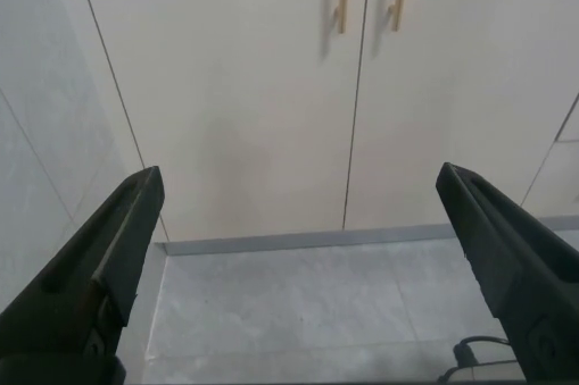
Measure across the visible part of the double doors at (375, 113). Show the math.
Physical size ≈ 83.0 cm
Edges: (127, 113), (565, 113)
Size in pixels = 565 − 127 = 438 px
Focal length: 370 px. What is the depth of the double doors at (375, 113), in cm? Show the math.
Depth = focal length × physical size / size in pixels = 370 × 83.0 / 438 = 70.1 cm
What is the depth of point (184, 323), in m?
0.831
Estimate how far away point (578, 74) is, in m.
0.663
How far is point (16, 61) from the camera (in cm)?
44.1
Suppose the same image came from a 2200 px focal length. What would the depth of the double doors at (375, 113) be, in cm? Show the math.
Depth = focal length × physical size / size in pixels = 2200 × 83.0 / 438 = 416.9 cm
